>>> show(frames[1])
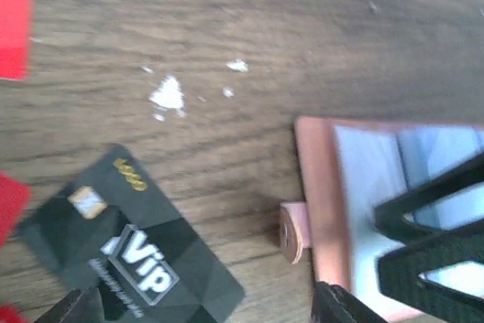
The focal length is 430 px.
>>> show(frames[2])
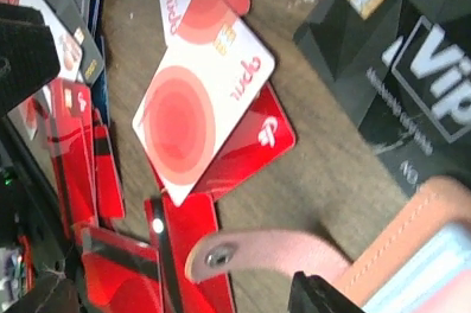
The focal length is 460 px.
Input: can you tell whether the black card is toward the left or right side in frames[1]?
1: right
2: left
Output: 2
